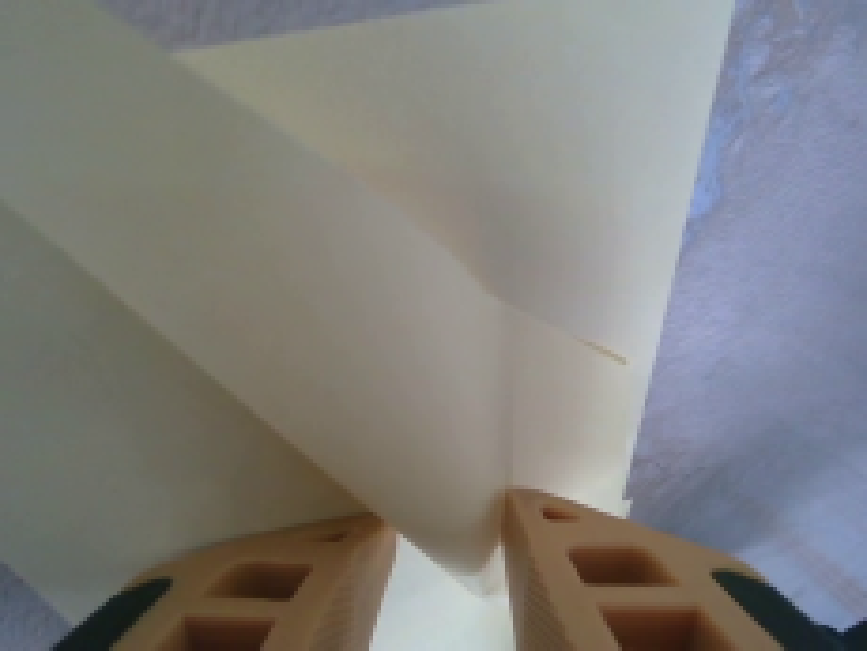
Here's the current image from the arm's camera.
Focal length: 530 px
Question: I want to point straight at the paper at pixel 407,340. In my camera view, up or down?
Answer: up

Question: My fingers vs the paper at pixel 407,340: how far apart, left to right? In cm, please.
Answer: left: 0.4

